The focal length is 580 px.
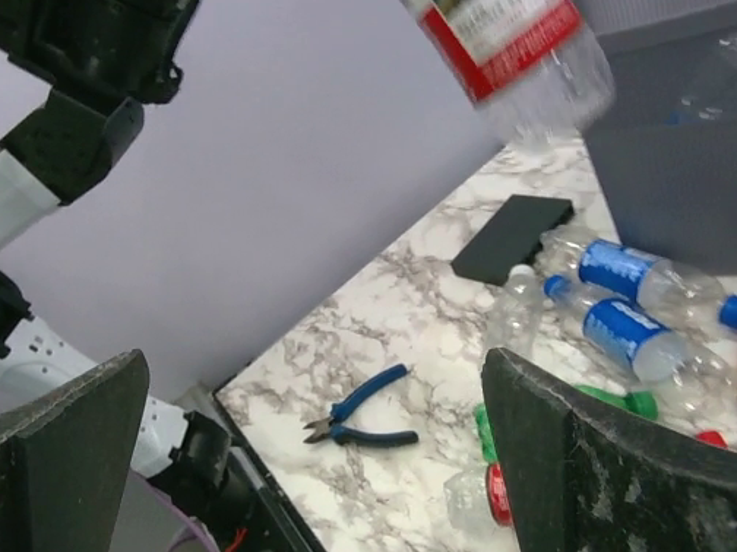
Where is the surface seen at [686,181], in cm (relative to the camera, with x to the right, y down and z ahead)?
(30.3, -9.0, 56.3)

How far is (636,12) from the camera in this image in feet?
2.181

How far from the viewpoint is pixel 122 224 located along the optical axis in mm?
774

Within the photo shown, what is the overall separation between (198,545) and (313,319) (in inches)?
14.60

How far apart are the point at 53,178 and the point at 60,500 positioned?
31.7 centimetres

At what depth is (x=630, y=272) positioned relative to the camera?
24.18 inches

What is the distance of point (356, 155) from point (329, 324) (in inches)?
11.09

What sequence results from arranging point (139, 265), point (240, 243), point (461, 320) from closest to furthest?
point (461, 320) → point (139, 265) → point (240, 243)

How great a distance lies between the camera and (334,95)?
35.06 inches

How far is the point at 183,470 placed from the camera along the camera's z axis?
56.1 cm

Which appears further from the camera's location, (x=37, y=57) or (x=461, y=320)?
(x=461, y=320)

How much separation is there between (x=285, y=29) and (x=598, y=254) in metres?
0.529

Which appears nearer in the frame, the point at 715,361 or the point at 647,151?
the point at 715,361

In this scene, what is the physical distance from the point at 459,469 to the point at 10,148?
1.597ft

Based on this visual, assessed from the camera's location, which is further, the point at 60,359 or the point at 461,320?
the point at 461,320

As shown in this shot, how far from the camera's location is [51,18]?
30.5cm

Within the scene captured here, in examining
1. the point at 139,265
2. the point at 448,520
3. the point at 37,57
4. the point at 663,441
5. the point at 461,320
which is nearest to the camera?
the point at 663,441

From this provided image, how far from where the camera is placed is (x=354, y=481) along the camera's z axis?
63.3 centimetres

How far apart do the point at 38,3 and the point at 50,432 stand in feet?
0.953

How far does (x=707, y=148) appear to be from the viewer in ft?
1.726

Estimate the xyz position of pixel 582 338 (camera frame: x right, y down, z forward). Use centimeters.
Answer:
(23.6, 6.9, 64.5)

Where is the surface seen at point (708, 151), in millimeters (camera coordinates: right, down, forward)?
(303, -112, 528)

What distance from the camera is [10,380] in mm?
474
